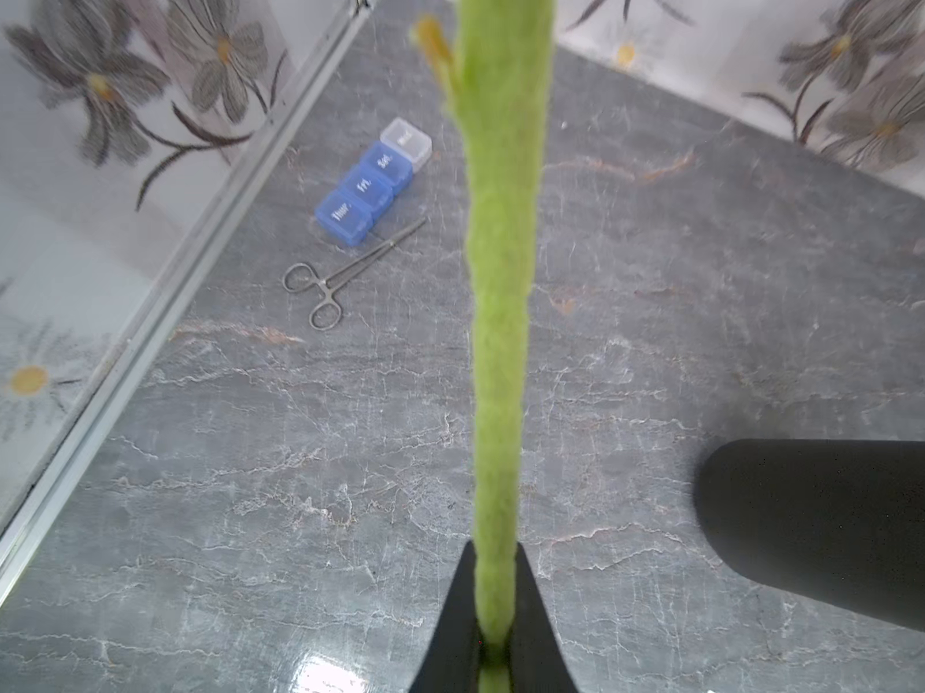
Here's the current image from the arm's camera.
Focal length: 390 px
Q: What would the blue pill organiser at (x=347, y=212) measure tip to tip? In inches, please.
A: 4.6
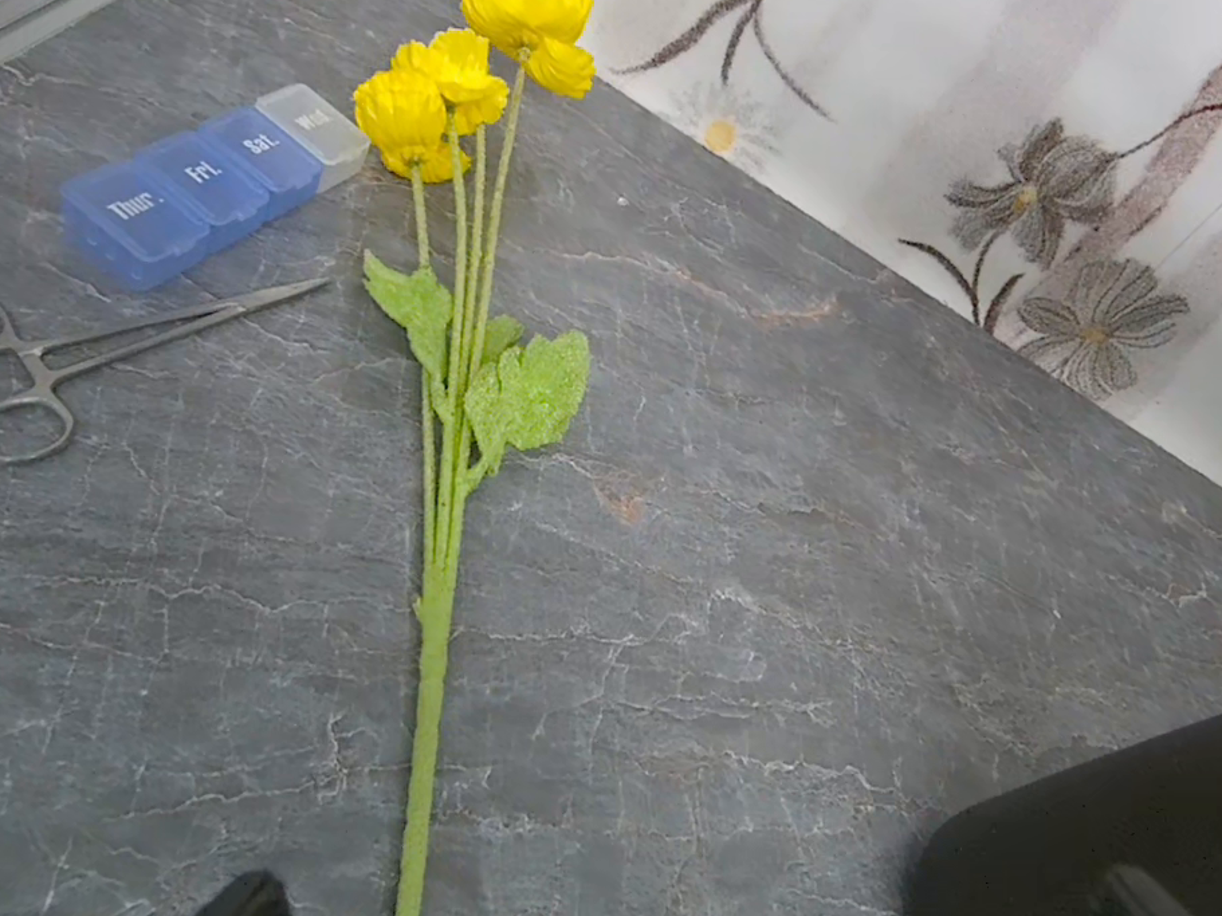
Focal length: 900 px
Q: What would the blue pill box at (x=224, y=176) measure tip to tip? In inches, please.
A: 4.5
